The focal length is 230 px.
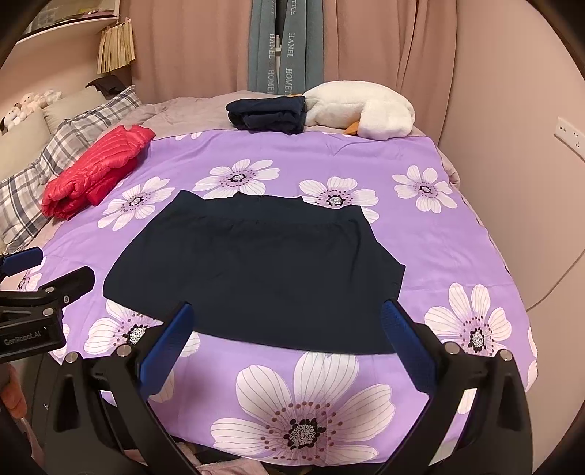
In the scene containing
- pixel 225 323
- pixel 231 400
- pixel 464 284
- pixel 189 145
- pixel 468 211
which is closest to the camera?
pixel 231 400

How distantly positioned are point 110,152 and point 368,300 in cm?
96.1

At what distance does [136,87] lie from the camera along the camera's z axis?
1.179 meters

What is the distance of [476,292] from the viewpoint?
349 millimetres

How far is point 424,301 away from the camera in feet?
1.155

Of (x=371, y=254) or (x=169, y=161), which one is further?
(x=169, y=161)

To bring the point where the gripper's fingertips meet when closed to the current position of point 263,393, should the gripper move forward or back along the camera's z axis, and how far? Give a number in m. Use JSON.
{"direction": "forward", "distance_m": 0.125}

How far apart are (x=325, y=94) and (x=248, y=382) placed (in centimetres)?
96.2

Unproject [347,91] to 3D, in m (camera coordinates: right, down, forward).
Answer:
(0.233, -0.588, 0.744)

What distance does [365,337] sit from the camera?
0.981 feet

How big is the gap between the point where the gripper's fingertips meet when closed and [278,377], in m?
0.214

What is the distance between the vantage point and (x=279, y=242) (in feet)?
1.425

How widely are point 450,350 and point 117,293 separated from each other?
0.488 m

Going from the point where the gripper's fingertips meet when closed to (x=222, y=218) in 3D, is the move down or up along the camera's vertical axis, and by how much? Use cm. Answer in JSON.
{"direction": "up", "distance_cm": 8.1}

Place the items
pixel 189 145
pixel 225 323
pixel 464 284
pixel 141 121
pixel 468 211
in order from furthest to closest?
pixel 141 121
pixel 189 145
pixel 468 211
pixel 464 284
pixel 225 323

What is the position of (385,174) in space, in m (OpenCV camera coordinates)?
(0.324, -0.216, 0.691)

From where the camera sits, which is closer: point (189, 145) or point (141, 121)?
point (189, 145)

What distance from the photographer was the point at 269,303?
0.348 m

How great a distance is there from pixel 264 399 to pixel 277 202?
15.55 inches

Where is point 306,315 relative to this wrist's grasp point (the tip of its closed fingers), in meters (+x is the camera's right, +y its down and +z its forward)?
(0.025, 0.082, 0.204)

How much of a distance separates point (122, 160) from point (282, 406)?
2.960 feet

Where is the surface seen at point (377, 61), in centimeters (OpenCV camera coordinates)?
(54.9, -111.2, 101.1)

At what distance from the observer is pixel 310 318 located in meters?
0.330

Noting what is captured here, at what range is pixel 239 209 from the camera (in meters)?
0.495

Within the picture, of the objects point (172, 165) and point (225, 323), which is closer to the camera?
point (225, 323)

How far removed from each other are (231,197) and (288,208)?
149 mm

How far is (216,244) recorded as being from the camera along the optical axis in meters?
0.439
